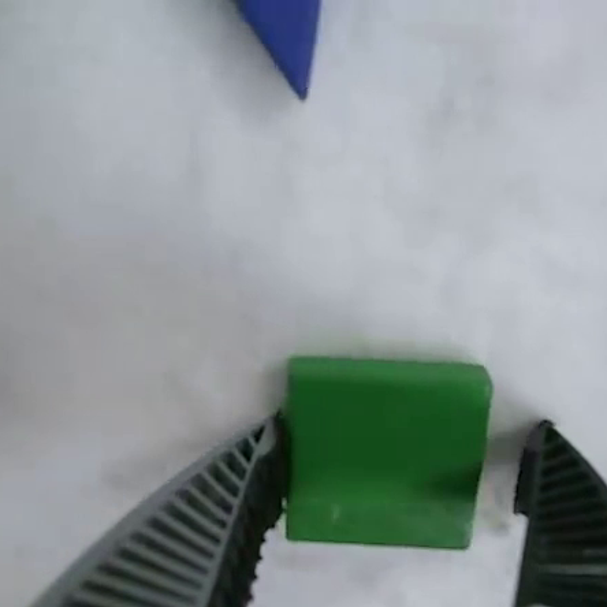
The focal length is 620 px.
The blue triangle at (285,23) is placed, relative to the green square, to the left in this shot.
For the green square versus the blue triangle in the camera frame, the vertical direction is down.
